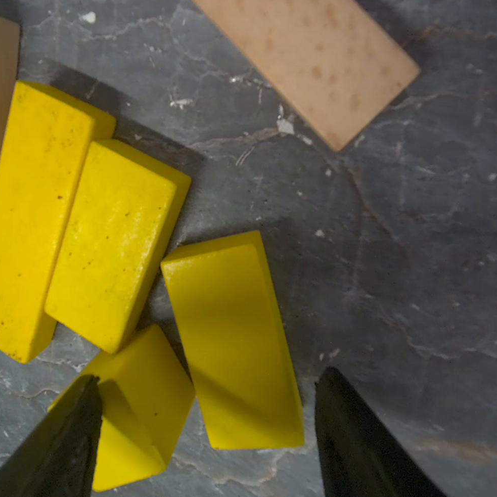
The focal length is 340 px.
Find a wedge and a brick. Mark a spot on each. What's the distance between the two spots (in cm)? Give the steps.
Wedge: pixel (231, 344), depth ≈ 10.3 cm
Brick: pixel (115, 245), depth ≈ 10.7 cm
Gap across the image ≈ 4.5 cm
Depth gap = 10.7 - 10.3 = 0.4 cm
Distance = sqrt(gap across the image^2 + depth gap^2) = sqrt(4.5^2 + 0.4^2) = 4.5 cm
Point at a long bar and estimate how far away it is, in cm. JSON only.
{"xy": [31, 223], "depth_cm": 11.4}
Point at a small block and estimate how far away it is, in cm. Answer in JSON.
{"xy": [142, 412], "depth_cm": 10.0}
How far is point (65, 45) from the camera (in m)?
0.115
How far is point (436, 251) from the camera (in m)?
0.097
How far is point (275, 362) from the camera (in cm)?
10.0
